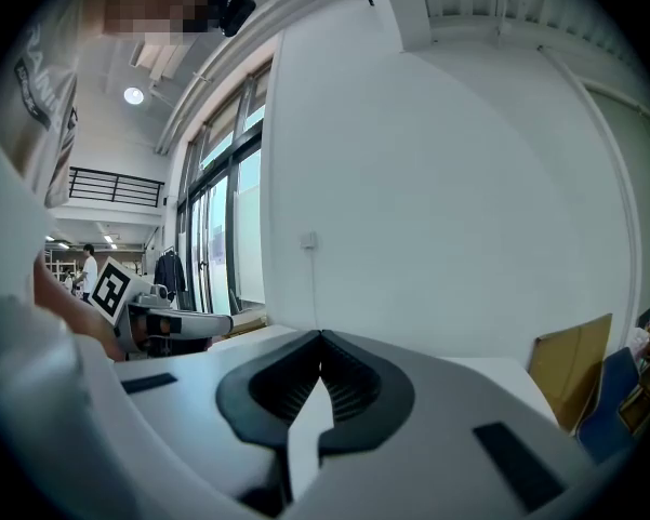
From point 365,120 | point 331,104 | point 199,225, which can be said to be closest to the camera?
point 365,120

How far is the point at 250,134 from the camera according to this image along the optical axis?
146.9 centimetres

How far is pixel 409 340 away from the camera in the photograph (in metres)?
0.614

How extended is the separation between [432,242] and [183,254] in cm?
389.0

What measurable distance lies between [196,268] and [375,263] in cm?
295.8

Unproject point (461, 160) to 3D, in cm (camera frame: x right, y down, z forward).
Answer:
(55.2, -39.8, 47.9)

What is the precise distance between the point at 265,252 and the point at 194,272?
7.968 ft

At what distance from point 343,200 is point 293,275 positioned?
482mm

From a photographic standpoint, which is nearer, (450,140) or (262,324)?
(450,140)

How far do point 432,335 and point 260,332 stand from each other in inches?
33.38

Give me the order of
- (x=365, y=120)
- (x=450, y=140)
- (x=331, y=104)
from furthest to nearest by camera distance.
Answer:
(x=331, y=104) > (x=365, y=120) > (x=450, y=140)

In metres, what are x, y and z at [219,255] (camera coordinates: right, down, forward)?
(-1.382, -0.048, 1.920)

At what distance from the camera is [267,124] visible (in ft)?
3.279

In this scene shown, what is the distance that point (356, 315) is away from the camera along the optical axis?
2.412 feet

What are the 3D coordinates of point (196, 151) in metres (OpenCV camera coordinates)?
(-2.882, -2.384, 2.659)

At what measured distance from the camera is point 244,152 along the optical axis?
1638 mm

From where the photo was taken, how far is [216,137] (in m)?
2.228

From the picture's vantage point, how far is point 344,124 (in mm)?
715

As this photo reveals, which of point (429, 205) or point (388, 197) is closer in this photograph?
point (429, 205)

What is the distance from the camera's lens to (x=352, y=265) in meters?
0.740

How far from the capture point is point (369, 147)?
0.665 metres

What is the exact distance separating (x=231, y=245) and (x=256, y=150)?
1.147 m

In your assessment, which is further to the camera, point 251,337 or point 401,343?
point 251,337
